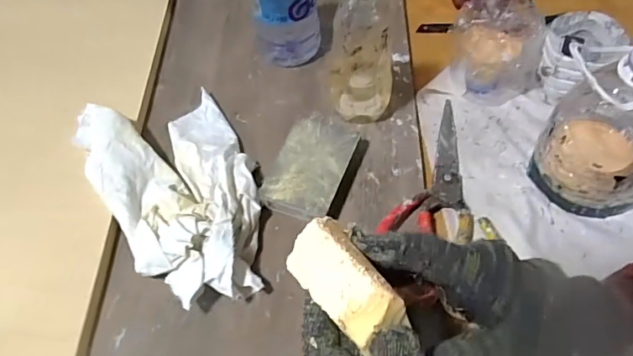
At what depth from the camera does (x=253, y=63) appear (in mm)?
572

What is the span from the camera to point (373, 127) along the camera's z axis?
51.2 centimetres

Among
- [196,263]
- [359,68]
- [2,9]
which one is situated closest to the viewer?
[196,263]

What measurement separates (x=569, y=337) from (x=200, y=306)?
0.935 feet

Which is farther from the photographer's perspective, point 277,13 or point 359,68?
point 277,13

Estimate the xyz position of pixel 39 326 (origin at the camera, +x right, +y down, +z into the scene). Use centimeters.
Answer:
(-23.3, 12.5, 41.1)

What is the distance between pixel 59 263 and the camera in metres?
0.445

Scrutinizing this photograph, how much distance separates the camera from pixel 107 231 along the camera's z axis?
0.449 m

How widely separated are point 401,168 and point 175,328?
25.5 cm

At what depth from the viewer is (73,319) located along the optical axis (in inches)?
16.23

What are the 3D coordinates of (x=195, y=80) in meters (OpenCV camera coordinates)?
(-0.139, -0.112, 0.557)

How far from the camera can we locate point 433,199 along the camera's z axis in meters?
0.454

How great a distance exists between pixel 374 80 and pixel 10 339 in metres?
0.388

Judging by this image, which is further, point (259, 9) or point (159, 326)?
point (259, 9)

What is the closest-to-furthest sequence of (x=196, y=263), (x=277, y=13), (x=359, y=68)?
1. (x=196, y=263)
2. (x=359, y=68)
3. (x=277, y=13)

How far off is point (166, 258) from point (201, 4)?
36.9 cm

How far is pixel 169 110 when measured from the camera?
53.9 cm

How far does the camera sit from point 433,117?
1.697ft

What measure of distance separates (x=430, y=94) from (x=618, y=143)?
0.619 feet

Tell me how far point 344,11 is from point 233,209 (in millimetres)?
196

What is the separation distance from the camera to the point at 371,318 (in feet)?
0.783

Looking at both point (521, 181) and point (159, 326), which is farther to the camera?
point (521, 181)

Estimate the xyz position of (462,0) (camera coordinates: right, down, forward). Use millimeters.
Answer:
(179, -218, 599)
